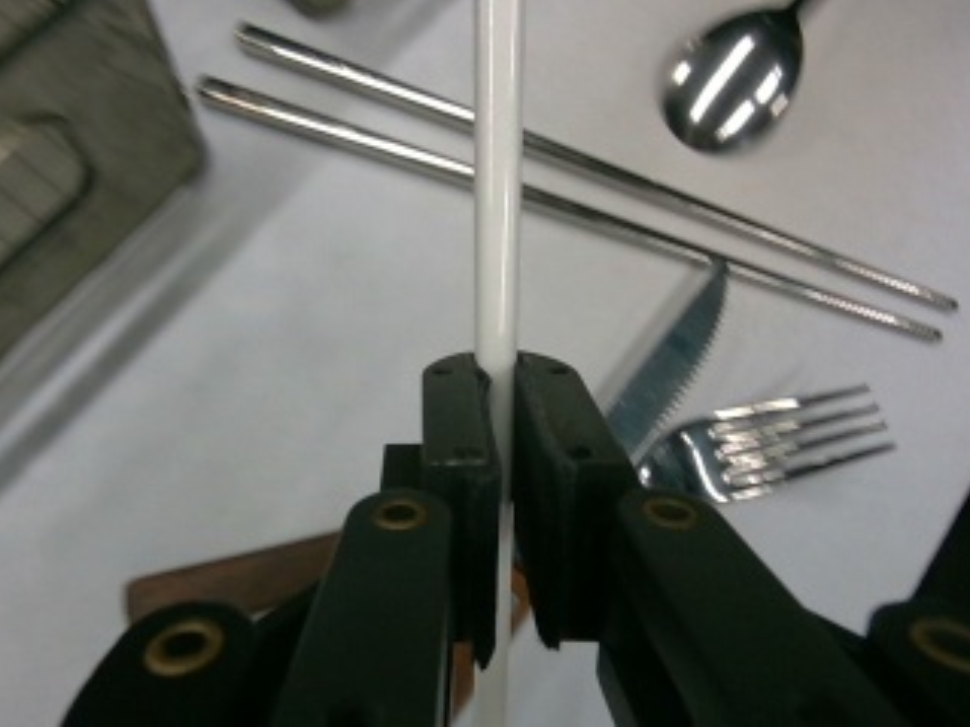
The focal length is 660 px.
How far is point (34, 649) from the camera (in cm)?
16.3
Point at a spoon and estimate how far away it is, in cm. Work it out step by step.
Location: (734, 74)
Opposite edges: (666, 122), (800, 44)
Span in the image = sqrt((800 - 666)**2 + (122 - 44)**2) = 155 px
True span ~ 4.8 cm
Distance = focal length * true span / span in the image = 660 * 4.8 / 155 = 20.4 cm
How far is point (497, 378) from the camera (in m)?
0.094
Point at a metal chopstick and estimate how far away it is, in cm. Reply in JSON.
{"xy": [263, 44], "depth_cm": 20.7}
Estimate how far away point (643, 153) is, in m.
0.212
